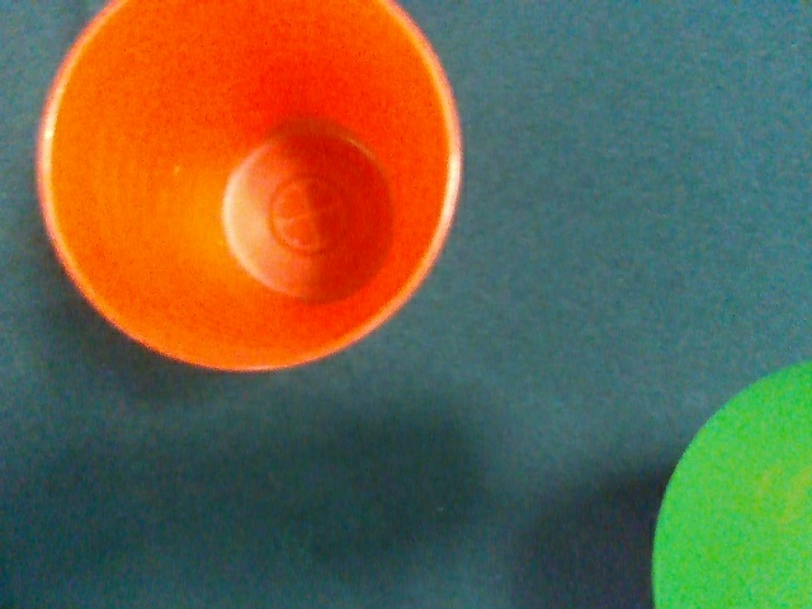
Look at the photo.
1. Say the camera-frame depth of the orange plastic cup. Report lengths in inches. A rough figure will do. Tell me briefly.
About 9 inches from the camera.
